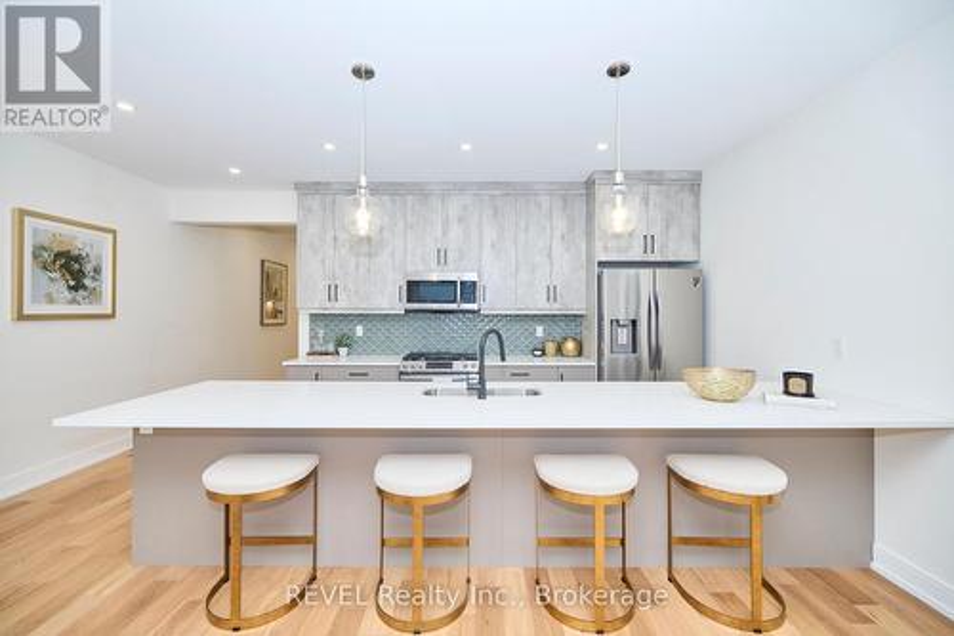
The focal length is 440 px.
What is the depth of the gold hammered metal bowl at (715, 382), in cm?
199.2
